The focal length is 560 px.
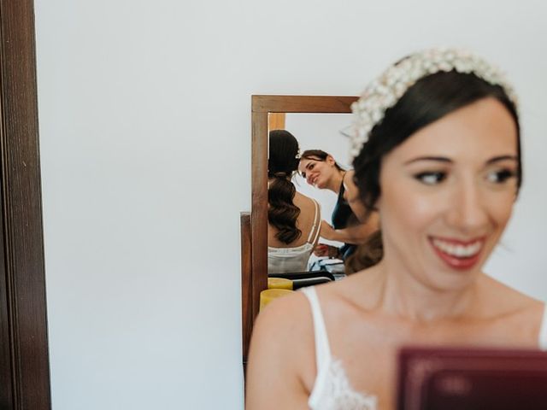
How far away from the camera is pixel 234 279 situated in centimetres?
142

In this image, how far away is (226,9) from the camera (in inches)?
53.0

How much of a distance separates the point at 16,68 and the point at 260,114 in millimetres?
593

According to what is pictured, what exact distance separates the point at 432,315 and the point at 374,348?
78 mm

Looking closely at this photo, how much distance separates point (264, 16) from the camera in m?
1.35

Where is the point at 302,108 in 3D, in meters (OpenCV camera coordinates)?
(0.07, -0.22, 1.29)

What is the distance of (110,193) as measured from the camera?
4.54ft

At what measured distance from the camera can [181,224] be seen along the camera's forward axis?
4.60 ft

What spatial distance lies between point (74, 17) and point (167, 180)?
45cm

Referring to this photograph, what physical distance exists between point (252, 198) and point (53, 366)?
69 cm

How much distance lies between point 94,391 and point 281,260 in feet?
2.03

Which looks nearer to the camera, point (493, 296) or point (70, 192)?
point (493, 296)

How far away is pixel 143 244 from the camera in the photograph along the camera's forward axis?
1404 mm

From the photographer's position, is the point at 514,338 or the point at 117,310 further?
the point at 117,310

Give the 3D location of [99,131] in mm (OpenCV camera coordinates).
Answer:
(-427, -180, 1368)

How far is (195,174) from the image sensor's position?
139 cm

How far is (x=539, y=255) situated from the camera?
1.46 meters

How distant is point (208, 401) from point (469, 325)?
0.98 m

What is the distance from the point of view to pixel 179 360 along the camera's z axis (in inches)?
56.9

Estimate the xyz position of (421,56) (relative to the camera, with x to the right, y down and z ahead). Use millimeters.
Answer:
(169, -169, 633)

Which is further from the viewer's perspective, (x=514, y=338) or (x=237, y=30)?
(x=237, y=30)
